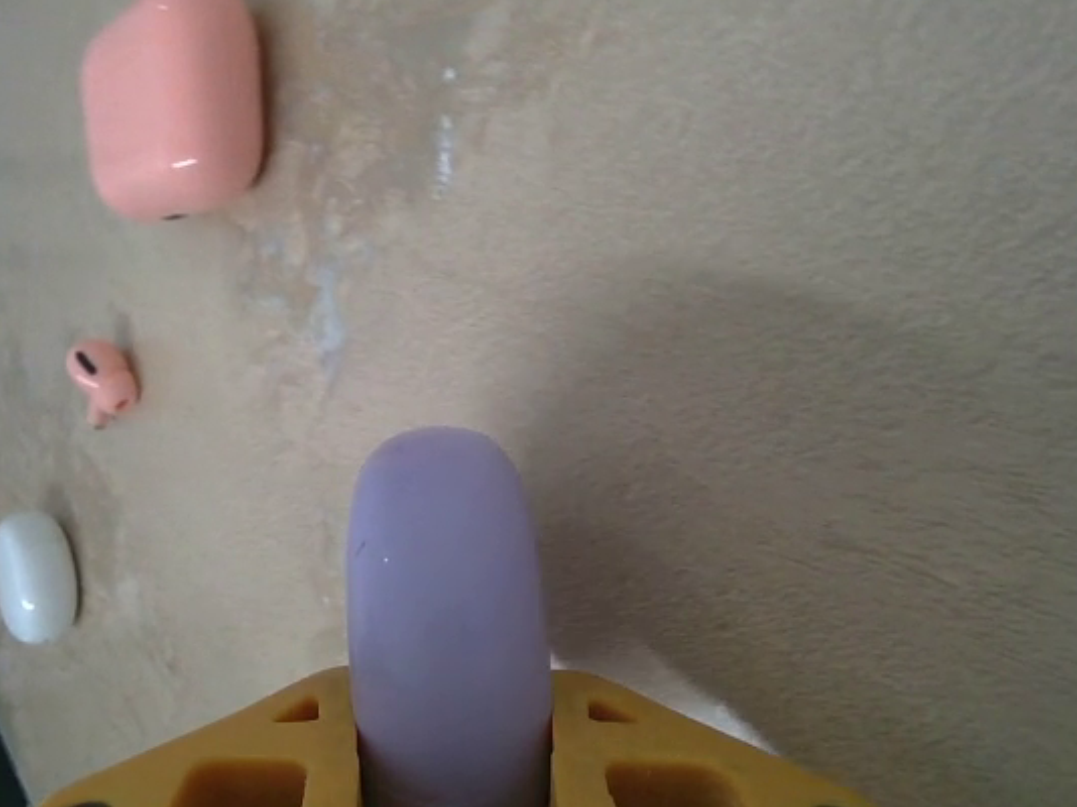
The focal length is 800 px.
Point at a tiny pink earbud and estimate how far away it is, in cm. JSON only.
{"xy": [95, 362], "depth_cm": 22.3}
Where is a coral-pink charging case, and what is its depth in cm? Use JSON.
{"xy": [172, 69], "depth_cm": 15.0}
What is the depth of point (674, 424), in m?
0.099
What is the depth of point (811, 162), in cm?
8.3
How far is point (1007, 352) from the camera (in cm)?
7.2
